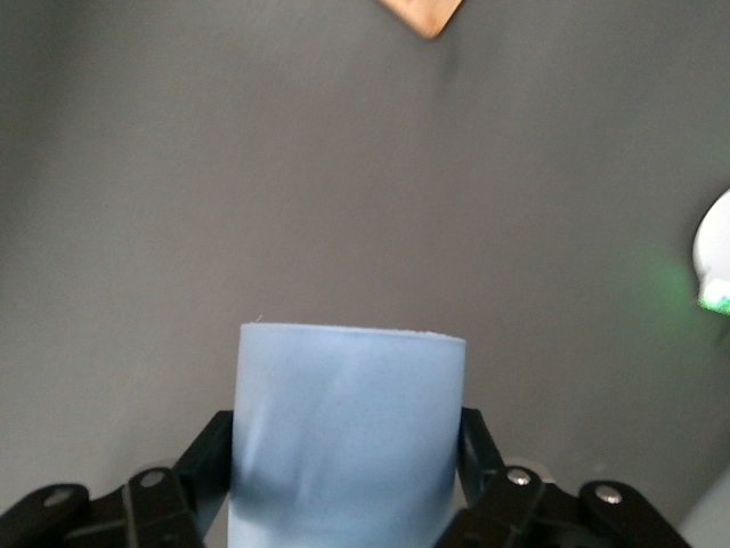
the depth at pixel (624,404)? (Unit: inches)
23.7
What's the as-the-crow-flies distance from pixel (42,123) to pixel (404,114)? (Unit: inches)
16.2
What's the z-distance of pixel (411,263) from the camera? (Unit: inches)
21.5
